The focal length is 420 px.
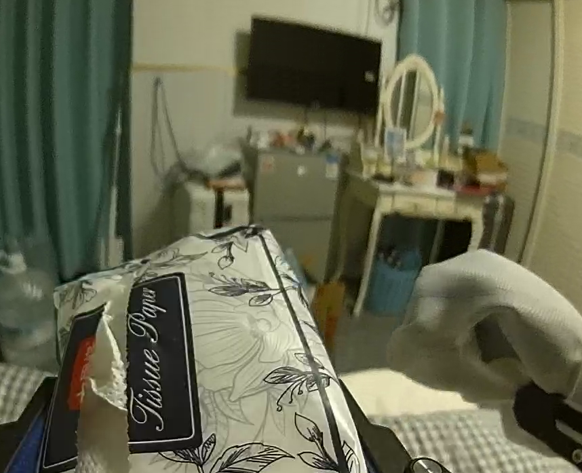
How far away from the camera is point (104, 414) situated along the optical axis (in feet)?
0.251

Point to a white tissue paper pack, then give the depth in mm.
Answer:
(203, 431), 76 mm

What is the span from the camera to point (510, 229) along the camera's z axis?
97.91 inches

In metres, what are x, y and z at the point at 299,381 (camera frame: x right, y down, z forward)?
(0.003, 0.031, 0.088)

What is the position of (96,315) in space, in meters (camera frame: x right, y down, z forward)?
(-0.051, 0.021, 0.100)

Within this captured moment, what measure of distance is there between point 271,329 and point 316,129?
218.0 centimetres

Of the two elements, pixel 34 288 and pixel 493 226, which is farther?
pixel 493 226

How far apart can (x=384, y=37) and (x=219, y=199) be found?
1.375 metres

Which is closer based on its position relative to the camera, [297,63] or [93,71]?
[93,71]

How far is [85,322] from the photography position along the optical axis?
98 millimetres

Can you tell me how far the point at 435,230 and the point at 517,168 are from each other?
71.6cm

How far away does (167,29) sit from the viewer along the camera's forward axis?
1801 mm

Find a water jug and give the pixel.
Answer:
(17, 308)

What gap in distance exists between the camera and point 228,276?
0.114 meters

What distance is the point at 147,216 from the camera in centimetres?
205.8

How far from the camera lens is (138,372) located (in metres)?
0.085

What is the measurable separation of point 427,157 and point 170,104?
1439mm

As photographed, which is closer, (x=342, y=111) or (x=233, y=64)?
(x=233, y=64)

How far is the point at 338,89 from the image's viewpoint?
6.932 ft
